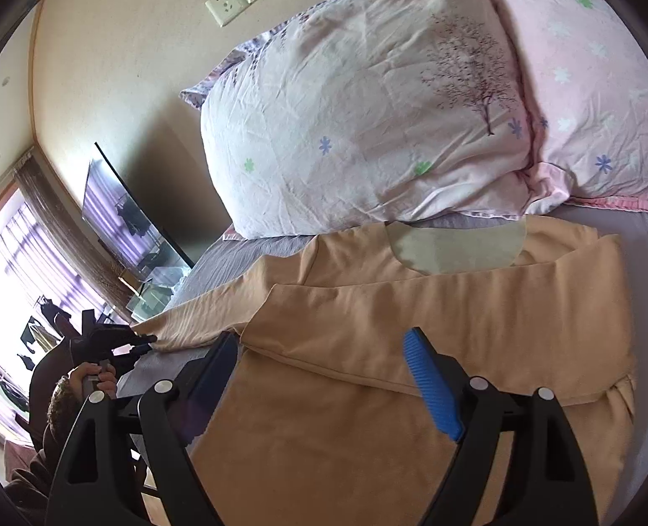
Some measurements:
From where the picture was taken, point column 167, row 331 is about 16 inches away.
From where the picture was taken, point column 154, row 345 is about 15 inches away.
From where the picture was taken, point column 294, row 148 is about 12 inches away.
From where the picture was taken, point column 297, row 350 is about 10 inches away.
